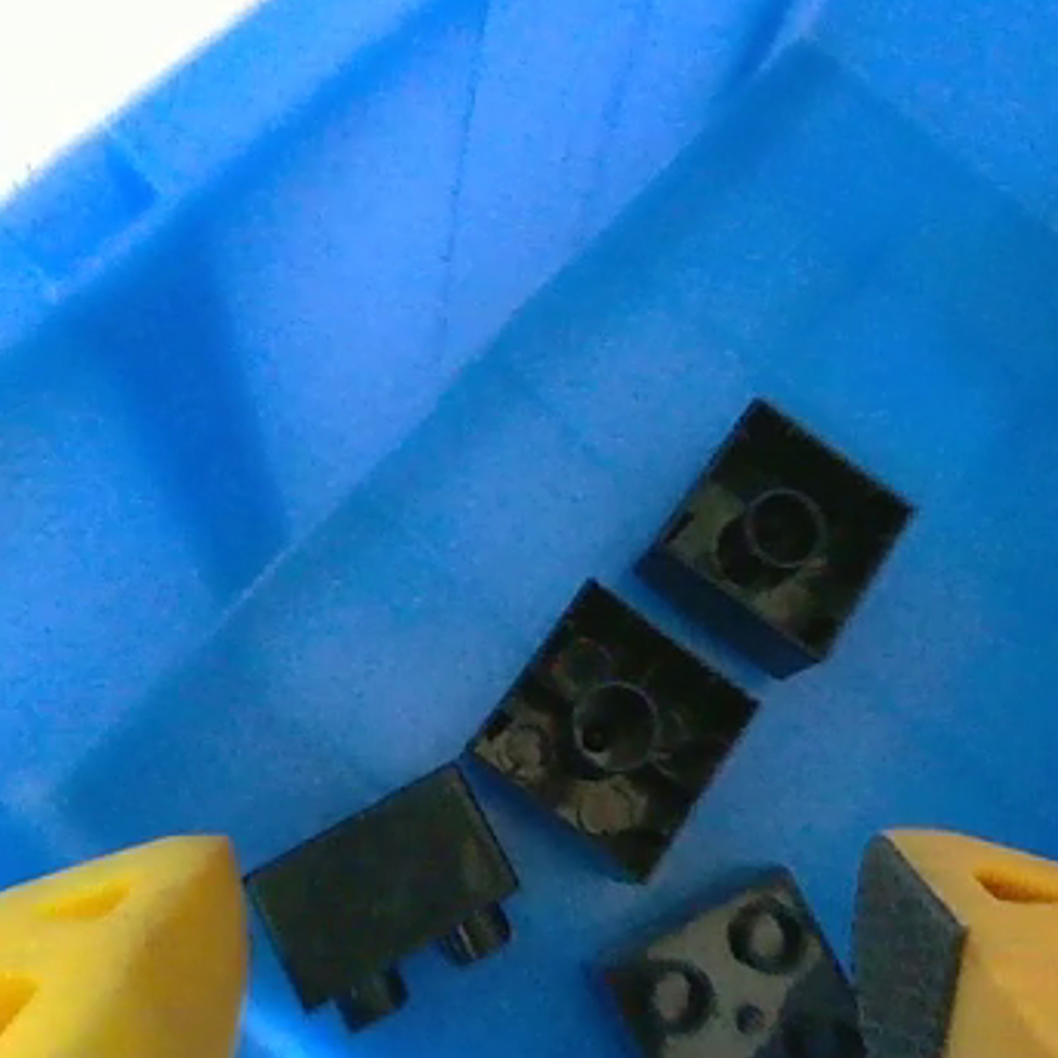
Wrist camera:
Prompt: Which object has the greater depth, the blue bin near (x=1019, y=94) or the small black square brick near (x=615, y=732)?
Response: the blue bin

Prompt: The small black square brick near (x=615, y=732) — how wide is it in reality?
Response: about 3.1 cm

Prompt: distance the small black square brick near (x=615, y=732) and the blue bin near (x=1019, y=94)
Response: about 14.2 cm

